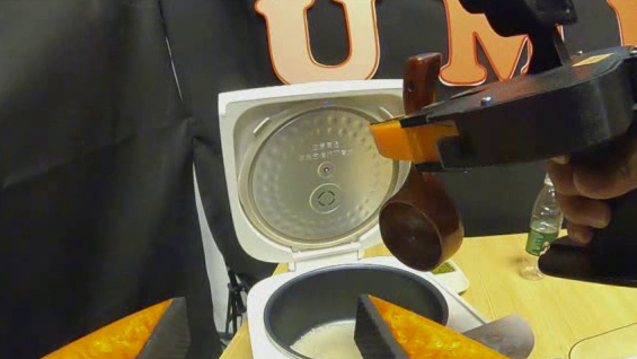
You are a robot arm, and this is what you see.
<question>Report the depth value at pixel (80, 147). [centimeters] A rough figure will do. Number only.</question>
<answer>61</answer>
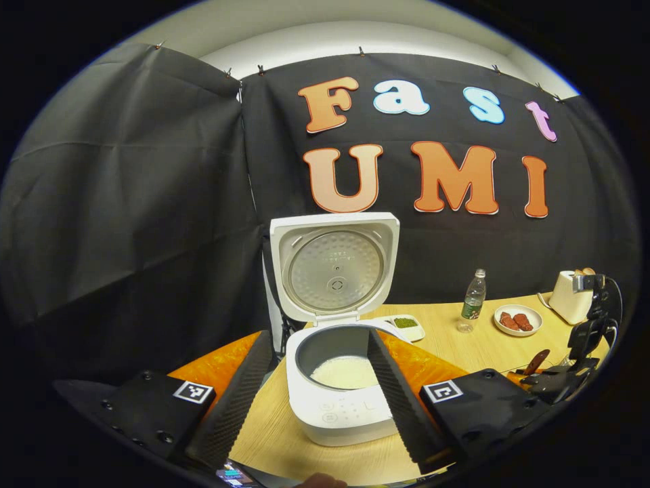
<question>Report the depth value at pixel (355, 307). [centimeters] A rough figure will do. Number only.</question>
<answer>46</answer>
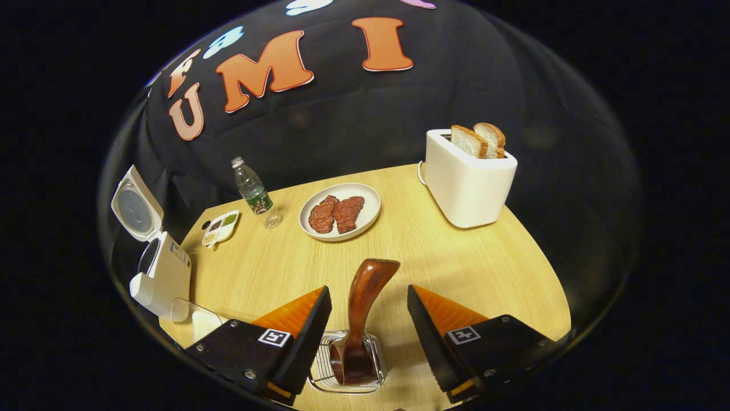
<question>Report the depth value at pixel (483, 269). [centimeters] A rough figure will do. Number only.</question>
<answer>25</answer>
